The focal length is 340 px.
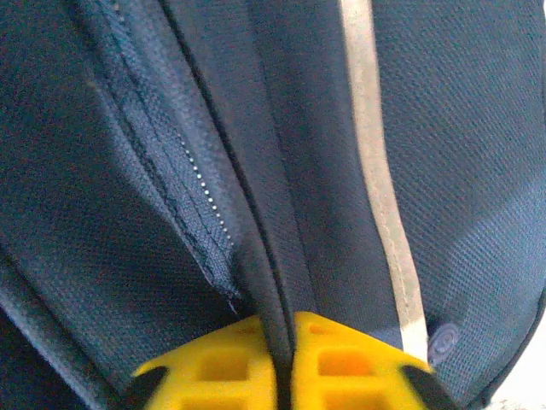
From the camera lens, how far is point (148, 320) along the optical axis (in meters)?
0.087

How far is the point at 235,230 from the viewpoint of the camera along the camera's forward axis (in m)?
0.067

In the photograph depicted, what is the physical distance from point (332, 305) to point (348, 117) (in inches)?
2.27

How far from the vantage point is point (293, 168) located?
0.321 feet

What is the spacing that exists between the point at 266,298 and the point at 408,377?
0.096 ft

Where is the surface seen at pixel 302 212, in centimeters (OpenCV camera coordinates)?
(0.8, 0.2, 10.1)

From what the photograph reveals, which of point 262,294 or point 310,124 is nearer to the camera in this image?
point 262,294

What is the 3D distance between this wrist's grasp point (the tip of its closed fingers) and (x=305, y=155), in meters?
0.050

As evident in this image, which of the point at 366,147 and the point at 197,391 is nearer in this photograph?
the point at 197,391

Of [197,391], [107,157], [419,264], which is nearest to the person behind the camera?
[197,391]

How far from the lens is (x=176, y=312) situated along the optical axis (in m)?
0.089

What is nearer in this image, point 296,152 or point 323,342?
point 323,342

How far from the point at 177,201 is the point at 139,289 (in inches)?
1.06

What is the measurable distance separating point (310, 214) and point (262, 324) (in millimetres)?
40

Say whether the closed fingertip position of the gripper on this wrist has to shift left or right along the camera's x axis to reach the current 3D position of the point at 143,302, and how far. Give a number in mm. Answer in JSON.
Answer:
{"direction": "left", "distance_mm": 36}

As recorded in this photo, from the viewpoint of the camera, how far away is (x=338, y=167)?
9.9 cm

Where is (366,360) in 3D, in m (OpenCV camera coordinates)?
(0.018, 0.031, 0.066)

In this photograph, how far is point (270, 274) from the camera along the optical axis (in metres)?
0.069

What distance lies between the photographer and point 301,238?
0.101 metres

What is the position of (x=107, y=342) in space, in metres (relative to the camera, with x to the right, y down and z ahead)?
(-0.042, 0.034, 0.082)

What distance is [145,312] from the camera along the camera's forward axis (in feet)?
0.286

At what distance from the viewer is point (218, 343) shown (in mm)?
72

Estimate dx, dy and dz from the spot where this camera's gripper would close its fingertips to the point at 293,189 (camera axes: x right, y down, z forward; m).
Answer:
(0.003, -0.040, 0.006)

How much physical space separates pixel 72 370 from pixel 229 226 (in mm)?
51

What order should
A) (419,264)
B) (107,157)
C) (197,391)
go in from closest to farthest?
(197,391)
(107,157)
(419,264)
